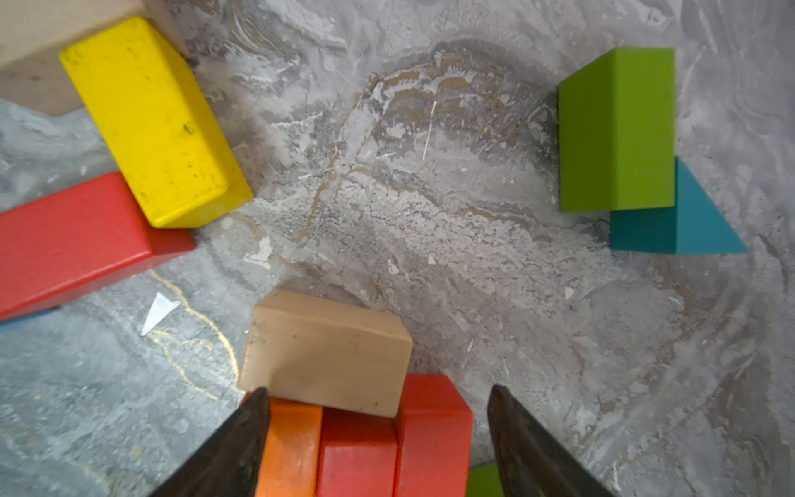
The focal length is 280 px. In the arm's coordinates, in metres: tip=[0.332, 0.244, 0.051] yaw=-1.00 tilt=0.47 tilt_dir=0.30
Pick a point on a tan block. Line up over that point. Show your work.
Tan block: pixel (327, 351)
Going straight down, the gripper lands at: (378, 383)
Gap right in the picture ≈ -0.020 m
Gap up in the picture ≈ 0.014 m
Picture right, in the arm's axes = (cos(yaw), sin(yaw)) = (cos(-1.00), sin(-1.00)) = (0.540, -0.841)
Picture up, in the arm's axes = (-sin(yaw), cos(yaw)) = (0.841, 0.540)
Move = gap right · picture right + gap up · picture up = -0.020 · (0.540, -0.841) + 0.014 · (0.841, 0.540) = (0.001, 0.024) m
Goal = tip + move = (0.332, 0.244) + (0.001, 0.024) = (0.333, 0.268) m
Distance to move = √(0.001² + 0.024²) = 0.024 m
Lined up before moving (within 0.02 m)? 0.024 ≥ 0.02, so no
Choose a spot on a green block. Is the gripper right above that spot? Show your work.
Green block: pixel (617, 99)
Going straight down, the gripper lands at: (378, 383)
Gap right in the picture ≈ 0.095 m
Gap up in the picture ≈ 0.107 m
Picture right, in the arm's axes = (cos(yaw), sin(yaw)) = (cos(-1.00), sin(-1.00)) = (0.540, -0.841)
Picture up, in the arm's axes = (-sin(yaw), cos(yaw)) = (0.841, 0.540)
Move = gap right · picture right + gap up · picture up = 0.095 · (0.540, -0.841) + 0.107 · (0.841, 0.540) = (0.141, -0.022) m
Goal = tip + move = (0.332, 0.244) + (0.141, -0.022) = (0.473, 0.222) m
Distance to move = √(0.141² + (-0.022)²) = 0.143 m
Lined up (within 0.02 m)? 0.143 ≥ 0.02, so no
